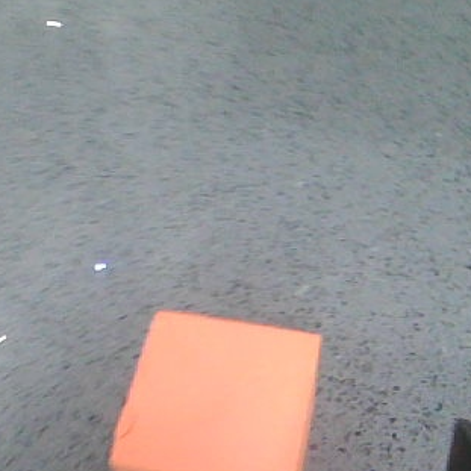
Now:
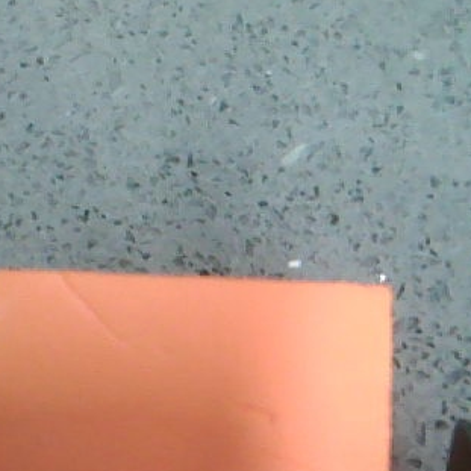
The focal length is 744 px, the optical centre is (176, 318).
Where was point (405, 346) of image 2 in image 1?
[345, 392]
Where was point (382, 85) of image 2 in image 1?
[353, 261]
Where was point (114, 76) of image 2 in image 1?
[212, 239]
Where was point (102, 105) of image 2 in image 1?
[203, 252]
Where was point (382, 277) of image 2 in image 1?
[338, 357]
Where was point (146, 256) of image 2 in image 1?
hidden
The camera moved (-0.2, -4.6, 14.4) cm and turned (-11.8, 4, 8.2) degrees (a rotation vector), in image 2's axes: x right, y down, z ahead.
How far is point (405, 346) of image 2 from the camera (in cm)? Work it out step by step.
Match in image 1: (345, 392)
Lens distortion: small
With the camera's turn undone = (345, 392) rotated by (11.8, -4, -8.2) degrees = (289, 218)
Parallax in y = 218 - 346 = -128 px
Pixels from centre = 218 - 318 = -100 px
Depth = (focal length × move down - pixels from centre × move ahead) / parallax = (744 × (-4.6) - (-100) × 14.4) / (-128) = (-3422.4 - (-1440)) / (-128) = -1982.4 / (-128) = 15.5 cm
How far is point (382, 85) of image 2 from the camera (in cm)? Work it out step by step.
Match in image 1: (353, 261)
Lens distortion: small
With the camera's turn undone = (353, 261) rotated by (11.8, -4, -8.2) degrees = (284, 82)
Parallax in x = 284 - 382 = -98 px
Pixels from centre = 284 - 176 = 108 px
Depth = (focal length × move right - pixels from centre × move ahead) / parallax = (744 × (-0.2) - 108 × 14.4) / (-98) = (-148.8 - 1555.2) / (-98) = -1704 / (-98) = 17.4 cm
